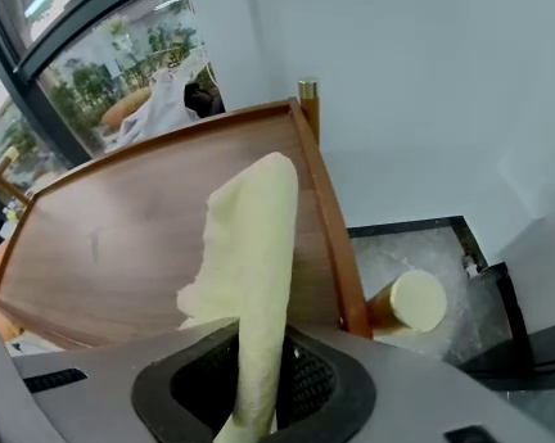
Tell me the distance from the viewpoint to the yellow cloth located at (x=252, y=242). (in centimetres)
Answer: 8.9 centimetres.
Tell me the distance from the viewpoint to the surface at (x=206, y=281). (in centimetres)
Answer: 12.7 centimetres.
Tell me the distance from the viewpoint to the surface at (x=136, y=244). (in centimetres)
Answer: 15.9 centimetres.
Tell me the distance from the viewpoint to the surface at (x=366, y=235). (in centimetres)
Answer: 85.0 centimetres.
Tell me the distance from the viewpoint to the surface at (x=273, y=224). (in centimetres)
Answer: 8.9 centimetres.
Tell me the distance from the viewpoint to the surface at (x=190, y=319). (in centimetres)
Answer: 12.2 centimetres.
